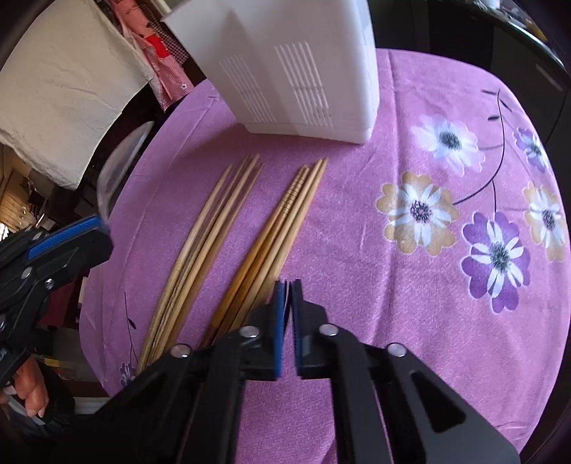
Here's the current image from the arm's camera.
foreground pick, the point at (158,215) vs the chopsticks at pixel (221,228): chopsticks at pixel (221,228)
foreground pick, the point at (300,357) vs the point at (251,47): point at (300,357)
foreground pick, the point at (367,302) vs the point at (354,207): point at (367,302)
